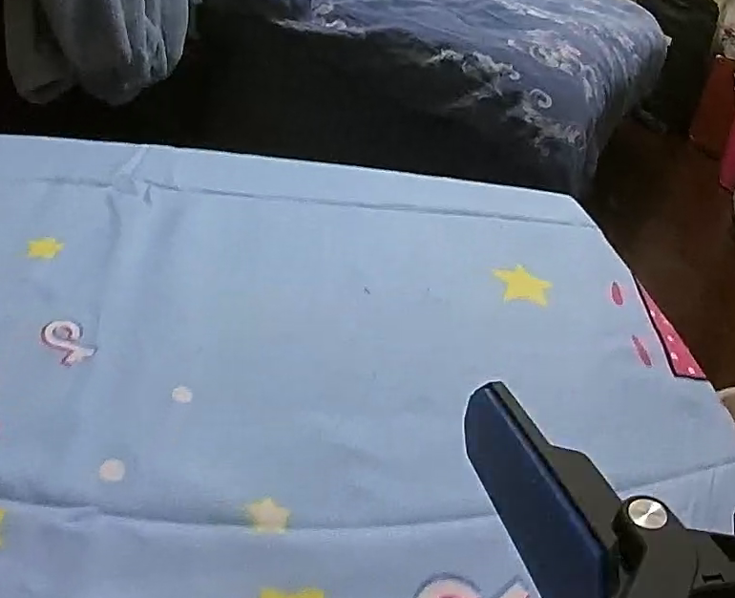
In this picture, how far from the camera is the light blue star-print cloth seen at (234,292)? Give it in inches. 13.3 in
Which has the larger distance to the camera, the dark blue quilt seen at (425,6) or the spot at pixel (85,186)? The dark blue quilt seen at (425,6)
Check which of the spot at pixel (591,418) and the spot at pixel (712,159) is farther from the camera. The spot at pixel (712,159)
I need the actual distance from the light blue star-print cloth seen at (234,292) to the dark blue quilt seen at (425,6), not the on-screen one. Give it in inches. 26.8 in
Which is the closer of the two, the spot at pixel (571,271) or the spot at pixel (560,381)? The spot at pixel (560,381)
